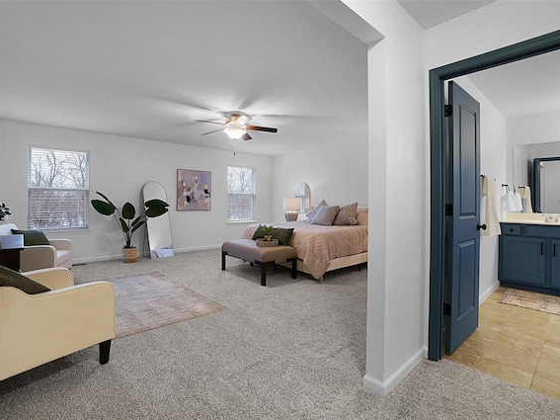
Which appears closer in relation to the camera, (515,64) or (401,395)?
(401,395)

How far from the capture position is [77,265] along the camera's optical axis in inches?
212

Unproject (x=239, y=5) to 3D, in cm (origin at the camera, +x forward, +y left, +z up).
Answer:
(201, 27, 137)

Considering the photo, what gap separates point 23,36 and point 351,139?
17.0 feet

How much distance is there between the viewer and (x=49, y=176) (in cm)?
535

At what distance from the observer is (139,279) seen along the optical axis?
4442 millimetres

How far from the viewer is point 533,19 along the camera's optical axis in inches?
67.0

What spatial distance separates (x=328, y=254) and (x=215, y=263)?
89.1 inches

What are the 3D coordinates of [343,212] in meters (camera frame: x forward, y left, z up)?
(5.38, -1.15, -0.05)

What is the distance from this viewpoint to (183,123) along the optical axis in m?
4.96

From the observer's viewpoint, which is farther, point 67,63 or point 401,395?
point 67,63

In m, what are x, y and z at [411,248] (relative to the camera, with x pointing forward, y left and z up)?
(2.00, -0.89, -0.26)

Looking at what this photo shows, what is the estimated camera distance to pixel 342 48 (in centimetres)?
259

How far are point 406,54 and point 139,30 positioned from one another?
6.54ft

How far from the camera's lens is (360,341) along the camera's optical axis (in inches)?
94.3

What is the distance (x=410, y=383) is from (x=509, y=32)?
225 centimetres

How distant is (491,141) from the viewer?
3.47 metres

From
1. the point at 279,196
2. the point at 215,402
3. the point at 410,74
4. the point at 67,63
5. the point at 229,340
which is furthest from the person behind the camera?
the point at 279,196

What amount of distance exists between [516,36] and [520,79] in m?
1.41

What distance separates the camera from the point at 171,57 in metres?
2.77

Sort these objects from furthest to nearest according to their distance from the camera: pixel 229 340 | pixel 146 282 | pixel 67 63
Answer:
pixel 146 282 → pixel 67 63 → pixel 229 340

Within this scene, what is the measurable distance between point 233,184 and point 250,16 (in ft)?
18.8

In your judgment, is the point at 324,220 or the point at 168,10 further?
the point at 324,220
